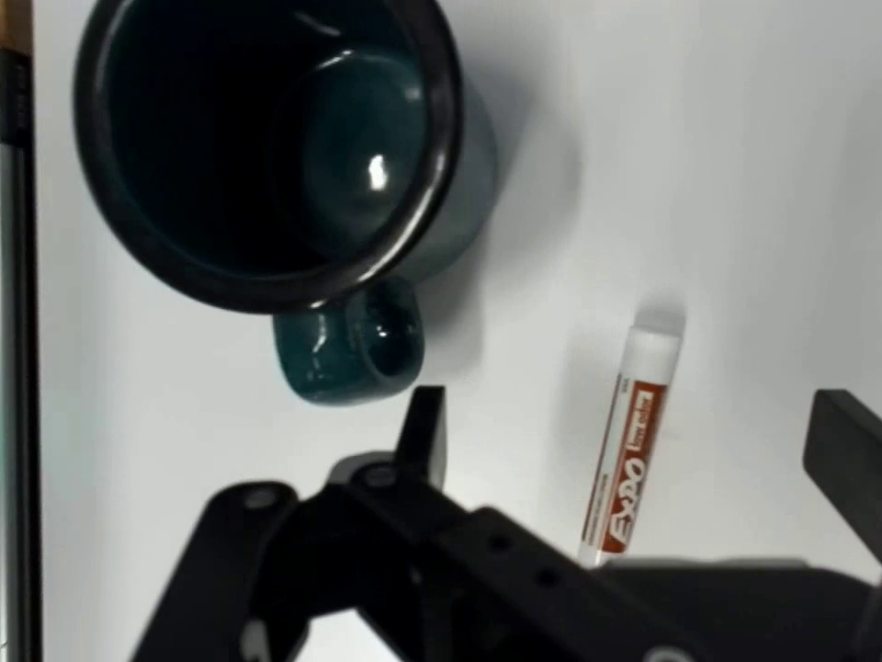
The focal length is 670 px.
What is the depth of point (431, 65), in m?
0.162
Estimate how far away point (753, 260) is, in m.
0.243
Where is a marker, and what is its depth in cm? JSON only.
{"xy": [631, 451], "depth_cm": 23.9}
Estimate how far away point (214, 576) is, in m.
0.090
